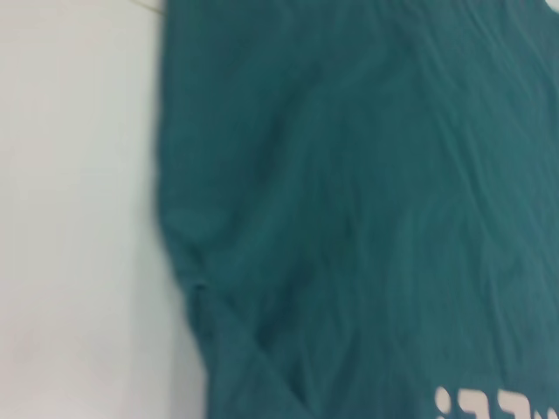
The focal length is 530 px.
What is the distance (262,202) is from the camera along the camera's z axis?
0.285 meters

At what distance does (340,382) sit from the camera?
0.890ft

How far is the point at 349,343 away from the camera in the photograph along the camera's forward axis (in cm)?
28.4

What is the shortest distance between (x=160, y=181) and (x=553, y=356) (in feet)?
1.037

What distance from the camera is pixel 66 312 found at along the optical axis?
214 millimetres

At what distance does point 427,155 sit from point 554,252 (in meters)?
0.149

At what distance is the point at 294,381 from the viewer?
0.254 metres

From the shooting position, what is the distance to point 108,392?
0.213 metres

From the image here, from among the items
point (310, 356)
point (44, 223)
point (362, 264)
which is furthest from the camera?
point (362, 264)

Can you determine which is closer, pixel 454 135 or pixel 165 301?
pixel 165 301

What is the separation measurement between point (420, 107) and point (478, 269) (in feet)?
0.417

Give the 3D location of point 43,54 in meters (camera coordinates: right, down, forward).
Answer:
(-0.106, -0.073, 0.248)

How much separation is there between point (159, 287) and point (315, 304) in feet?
0.276

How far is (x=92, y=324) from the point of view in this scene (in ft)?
0.715

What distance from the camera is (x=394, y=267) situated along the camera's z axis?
32.7 centimetres

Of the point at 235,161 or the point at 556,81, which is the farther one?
the point at 556,81

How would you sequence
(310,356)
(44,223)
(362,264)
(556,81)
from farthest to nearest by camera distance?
(556,81) > (362,264) > (310,356) > (44,223)

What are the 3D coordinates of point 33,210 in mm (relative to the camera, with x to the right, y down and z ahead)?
(-99, -1, 220)

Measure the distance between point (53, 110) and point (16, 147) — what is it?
0.085 feet

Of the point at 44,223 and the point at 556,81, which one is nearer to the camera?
the point at 44,223

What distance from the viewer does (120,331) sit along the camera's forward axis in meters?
0.224

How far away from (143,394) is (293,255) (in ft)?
0.342

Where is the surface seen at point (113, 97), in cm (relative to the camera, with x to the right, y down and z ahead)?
(-7.8, -5.6, 26.1)
